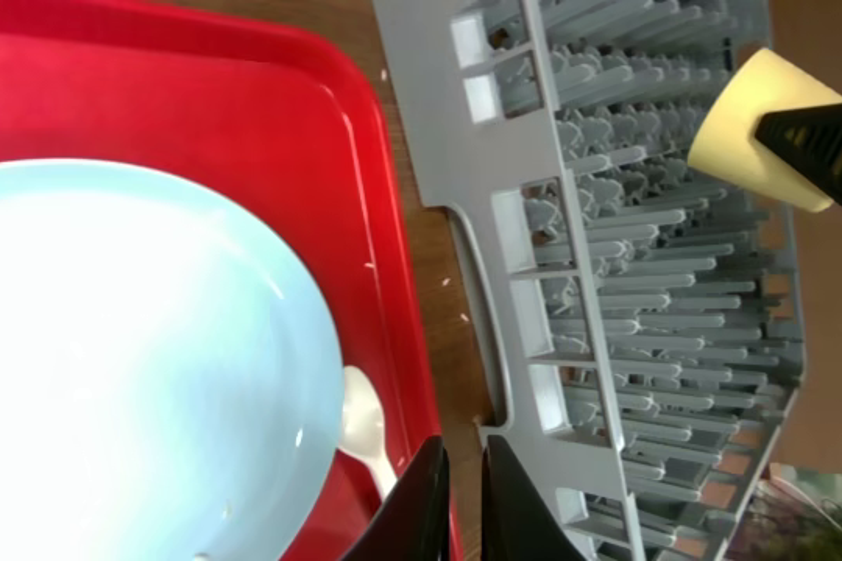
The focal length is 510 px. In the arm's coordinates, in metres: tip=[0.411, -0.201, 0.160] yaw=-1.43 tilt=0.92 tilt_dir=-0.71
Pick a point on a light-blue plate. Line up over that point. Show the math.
Light-blue plate: at (155, 351)
Where the gripper would land: (189, 386)
Offset right in the picture ≈ -0.013 m
Offset up in the picture ≈ 0.015 m
Picture right, in the arm's axes = (cos(yaw), sin(yaw)) = (cos(-1.43), sin(-1.43)) = (0.140, -0.990)
Picture up, in the arm's axes = (-sin(yaw), cos(yaw)) = (0.990, 0.140)
Move = offset right × picture right + offset up × picture up = -0.013 × (0.140, -0.990) + 0.015 × (0.990, 0.140) = (0.013, 0.015) m
Goal = tip + move = (0.411, -0.201) + (0.013, 0.015) = (0.424, -0.186) m
Distance to move = √(0.013² + 0.015²) = 0.01985 m
Lined up to begin with (within 0.02 m)? 0.01985 < 0.02, so yes
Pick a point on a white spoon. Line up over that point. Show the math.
White spoon: at (364, 423)
Where the gripper would land: (189, 386)
Offset right in the picture ≈ 0.083 m
Offset up in the picture ≈ -0.024 m
Picture right, in the arm's axes = (cos(yaw), sin(yaw)) = (cos(-1.43), sin(-1.43)) = (0.140, -0.990)
Picture up, in the arm's axes = (-sin(yaw), cos(yaw)) = (0.990, 0.140)
Move = offset right × picture right + offset up × picture up = 0.083 × (0.140, -0.990) + (-0.024) × (0.990, 0.140) = (-0.012, -0.086) m
Goal = tip + move = (0.411, -0.201) + (-0.012, -0.086) = (0.399, -0.287) m
Distance to move = √((-0.012)² + (-0.086)²) = 0.087 m
Lined up to begin with (within 0.02 m)? 0.087 ≥ 0.02, so no
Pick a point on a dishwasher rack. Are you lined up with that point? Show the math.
Dishwasher rack: at (582, 246)
Where the gripper would land: (189, 386)
Offset right in the picture ≈ 0.154 m
Offset up in the picture ≈ 0.069 m
Picture right, in the arm's axes = (cos(yaw), sin(yaw)) = (cos(-1.43), sin(-1.43)) = (0.140, -0.990)
Picture up, in the arm's axes = (-sin(yaw), cos(yaw)) = (0.990, 0.140)
Move = offset right × picture right + offset up × picture up = 0.154 × (0.140, -0.990) + 0.069 × (0.990, 0.140) = (0.090, -0.143) m
Goal = tip + move = (0.411, -0.201) + (0.090, -0.143) = (0.501, -0.344) m
Distance to move = √(0.090² + (-0.143)²) = 0.169 m
Lined up (within 0.02 m)? 0.169 ≥ 0.02, so no
